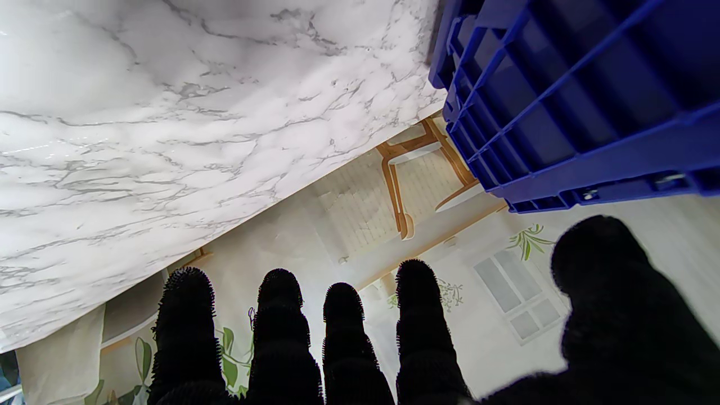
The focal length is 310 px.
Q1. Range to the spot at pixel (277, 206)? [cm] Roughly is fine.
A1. 53 centimetres

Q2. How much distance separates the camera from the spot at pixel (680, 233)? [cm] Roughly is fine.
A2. 58 centimetres

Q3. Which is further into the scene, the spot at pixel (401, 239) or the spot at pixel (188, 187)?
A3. the spot at pixel (401, 239)

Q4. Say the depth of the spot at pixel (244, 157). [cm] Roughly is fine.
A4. 26 centimetres

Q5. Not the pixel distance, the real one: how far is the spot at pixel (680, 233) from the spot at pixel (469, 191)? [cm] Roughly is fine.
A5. 41 centimetres

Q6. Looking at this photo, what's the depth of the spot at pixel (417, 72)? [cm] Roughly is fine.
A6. 28 centimetres

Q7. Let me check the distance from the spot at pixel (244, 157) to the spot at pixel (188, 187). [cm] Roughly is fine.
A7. 6 centimetres

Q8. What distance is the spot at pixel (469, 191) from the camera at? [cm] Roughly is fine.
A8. 62 centimetres

